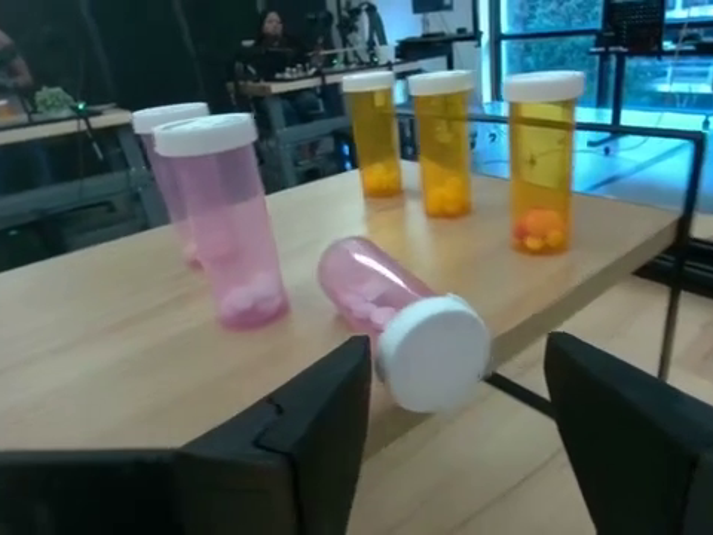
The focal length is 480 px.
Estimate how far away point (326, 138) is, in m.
3.366
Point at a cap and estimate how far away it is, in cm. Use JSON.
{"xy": [432, 357], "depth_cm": 10.7}
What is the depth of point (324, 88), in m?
3.323
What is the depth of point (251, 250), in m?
0.147
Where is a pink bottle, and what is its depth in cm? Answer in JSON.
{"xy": [427, 329], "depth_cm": 10.5}
